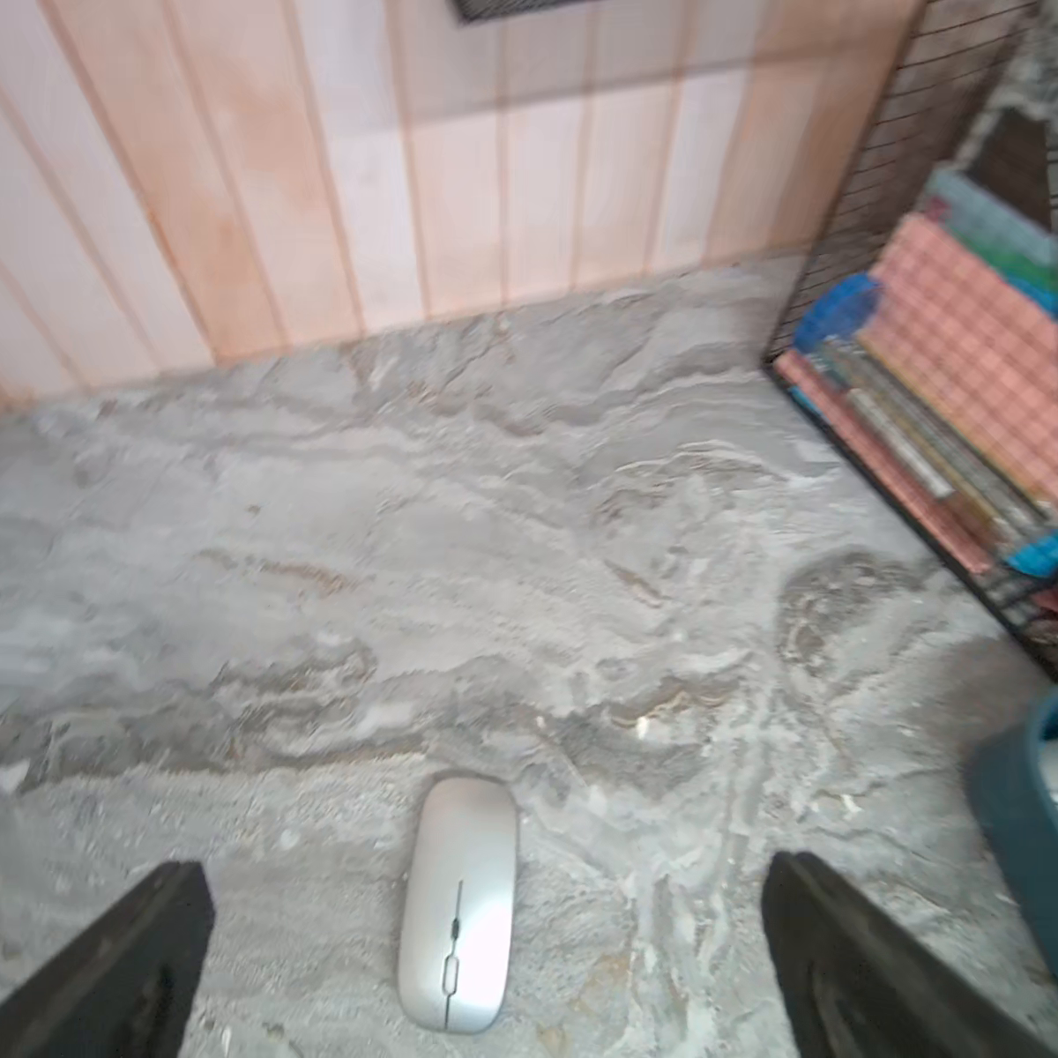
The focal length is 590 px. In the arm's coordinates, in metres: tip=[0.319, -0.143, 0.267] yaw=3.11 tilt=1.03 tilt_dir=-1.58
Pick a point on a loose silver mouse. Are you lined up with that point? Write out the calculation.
Loose silver mouse: at (460, 906)
Going straight down, the gripper lands at: (498, 919)
Offset right in the image: about -0.019 m
Offset up in the image: about 0.004 m
Image right, in the arm's axes = (cos(yaw), sin(yaw)) = (cos(3.11), sin(3.11)) = (-1.000, 0.032)
Image up, in the arm's axes = (-sin(yaw), cos(yaw)) = (-0.032, -1.000)
Move = offset right * image right + offset up * image up = -0.019 * (-1.000, 0.032) + 0.004 * (-0.032, -1.000) = (0.019, -0.005) m
Target = tip + move = (0.319, -0.143) + (0.019, -0.005) = (0.338, -0.148) m
Length of the move = sqrt(0.019^2 + (-0.005)^2) = 0.01965 m
Lined up (within 0.02 m)? 0.01965 < 0.02, so yes
